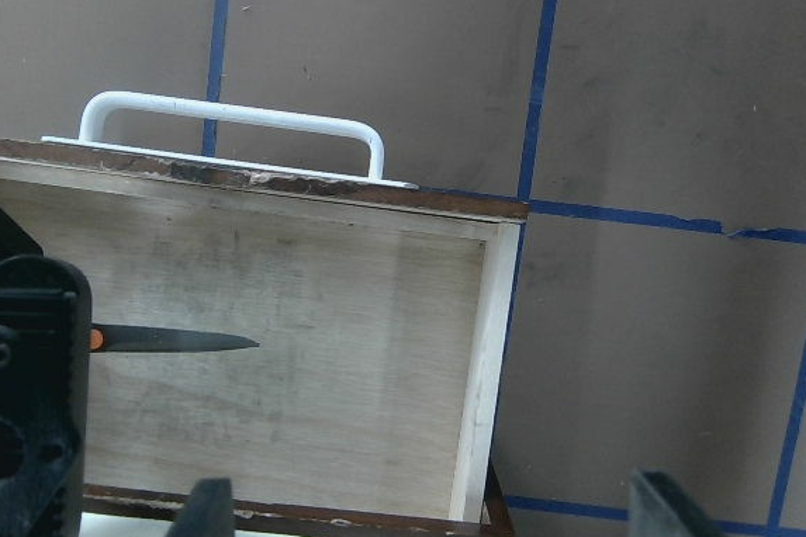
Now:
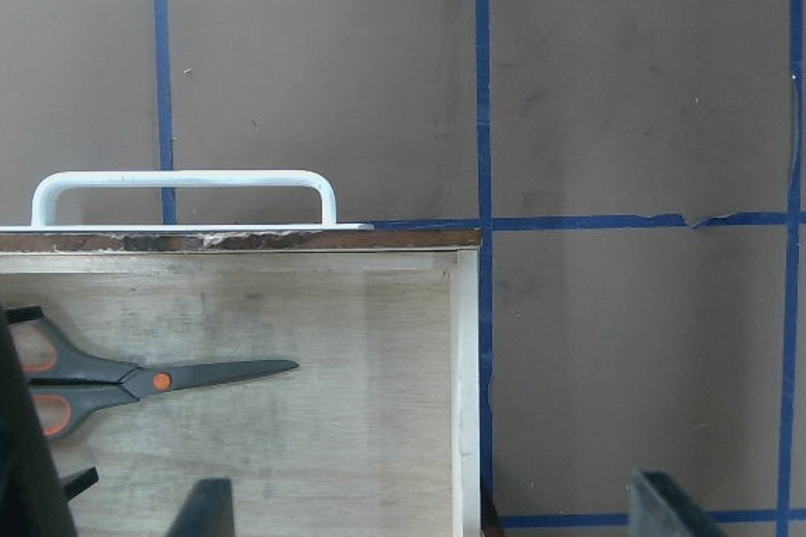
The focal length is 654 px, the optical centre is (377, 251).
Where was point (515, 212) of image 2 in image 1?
[553, 196]
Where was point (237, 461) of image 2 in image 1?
[248, 402]
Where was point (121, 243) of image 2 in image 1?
[168, 169]
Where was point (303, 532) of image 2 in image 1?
[304, 478]
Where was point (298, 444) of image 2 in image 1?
[312, 393]
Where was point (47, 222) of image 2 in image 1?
[94, 138]
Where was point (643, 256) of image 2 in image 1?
[675, 258]
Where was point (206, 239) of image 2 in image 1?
[252, 177]
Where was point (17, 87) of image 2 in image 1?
[72, 1]
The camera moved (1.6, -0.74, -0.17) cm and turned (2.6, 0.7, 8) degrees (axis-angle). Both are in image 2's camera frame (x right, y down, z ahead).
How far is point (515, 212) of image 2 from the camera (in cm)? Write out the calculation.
Match in image 1: (553, 196)
Lens distortion: small
Without the rotation = (553, 196) rotated by (-2.6, -0.7, -8) degrees = (537, 203)
Shift in x = 537 - 515 = 22 px
Pixels from centre = 537 - 377 = 160 px
Depth = (focal length * move right - pixels from centre * move ahead) / shift = (654 * 1.6 - 160 * (-0.17)) / 22 = (1046.4 - (-27.2)) / 22 = 1073.6 / 22 = 48.8 cm
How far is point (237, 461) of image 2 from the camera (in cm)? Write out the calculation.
Match in image 1: (248, 402)
Lens distortion: small
Without the rotation = (248, 402) rotated by (-2.6, -0.7, -8) degrees = (263, 451)
Shift in x = 263 - 237 = 26 px
Pixels from centre = 263 - 377 = -114 px
Depth = (focal length * move right - pixels from centre * move ahead) / shift = (654 * 1.6 - (-114) * (-0.17)) / 26 = (1046.4 - 19.38) / 26 = 1027.02 / 26 = 39.5 cm
